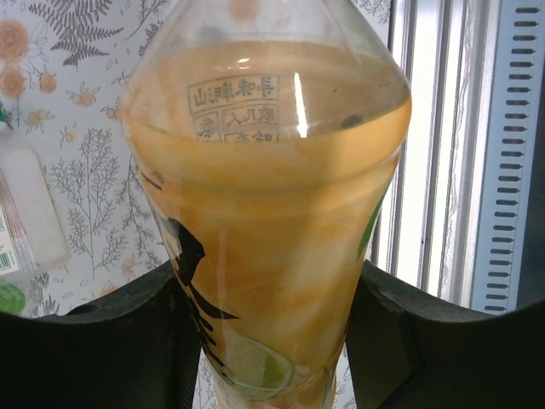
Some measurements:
dist pixel (x=384, y=254) to pixel (x=77, y=78) (millimeters): 347
real distance pixel (x=120, y=177) to pixel (x=65, y=39) (millimeters): 147
pixel (x=497, y=25) depth (from camera) (millimeters): 288
